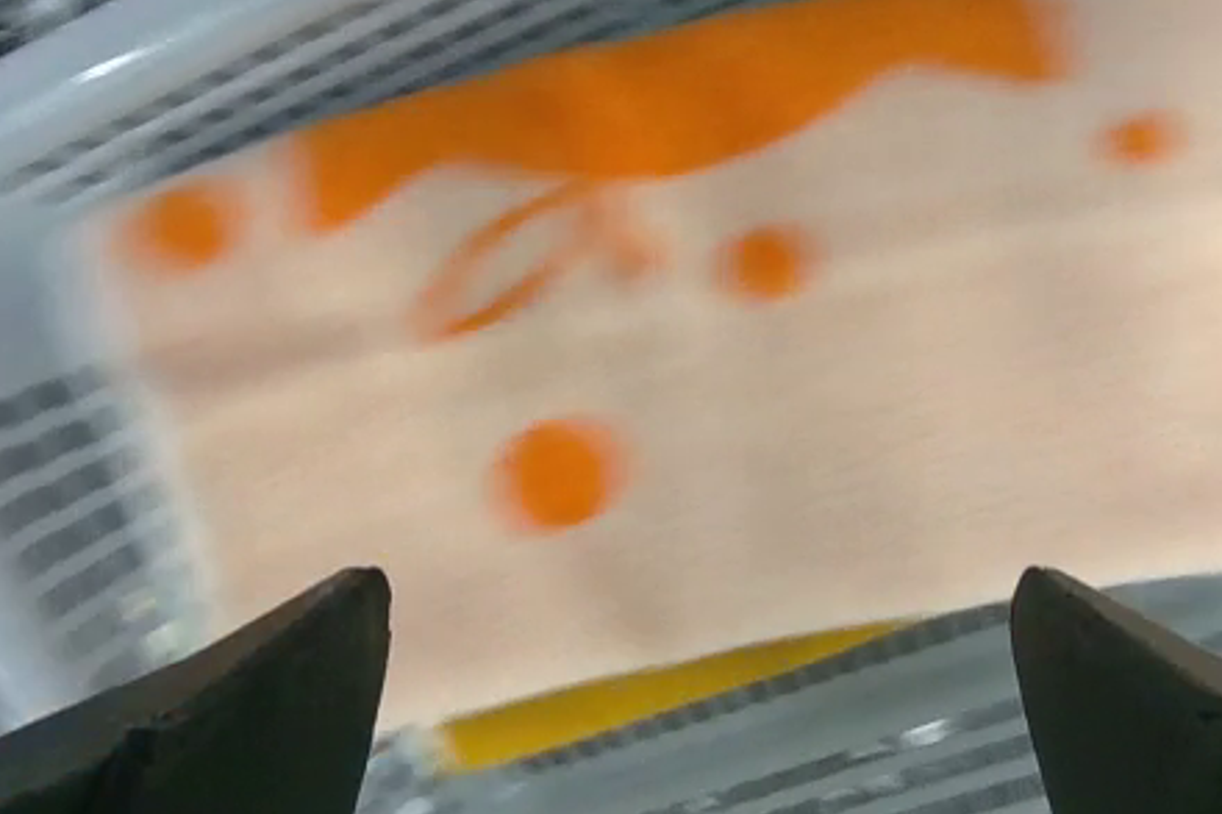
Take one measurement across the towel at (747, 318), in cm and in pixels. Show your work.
Real span ≈ 12.8 cm
Edge pixels: (692, 27), (806, 630)
Span in the image = sqrt((806 - 692)^2 + (630 - 27)^2) = 614 px
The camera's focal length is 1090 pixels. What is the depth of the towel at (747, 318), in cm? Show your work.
Depth = focal length * real span / span in the image = 1090 * 12.8 / 614 = 22.7 cm
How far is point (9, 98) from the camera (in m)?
0.203
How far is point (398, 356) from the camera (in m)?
0.226
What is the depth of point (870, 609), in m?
0.240
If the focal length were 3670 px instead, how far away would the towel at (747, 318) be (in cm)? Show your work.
Depth = focal length * real span / span in the image = 3670 * 12.8 / 614 = 76.5 cm
